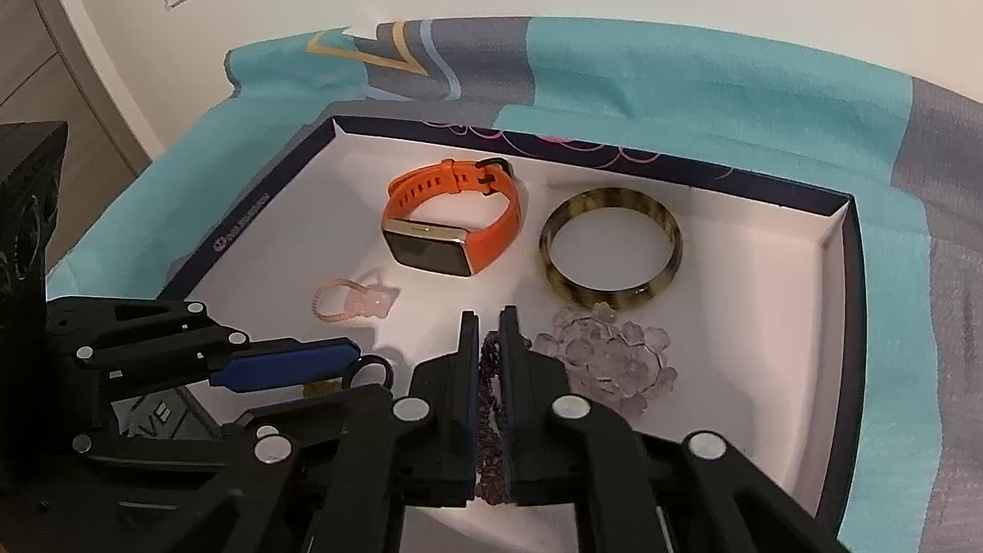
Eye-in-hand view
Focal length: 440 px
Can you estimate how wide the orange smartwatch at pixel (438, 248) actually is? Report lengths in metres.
Somewhere near 0.063 metres.

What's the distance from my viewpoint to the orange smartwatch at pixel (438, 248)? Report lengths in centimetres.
About 18.7 centimetres from the camera.

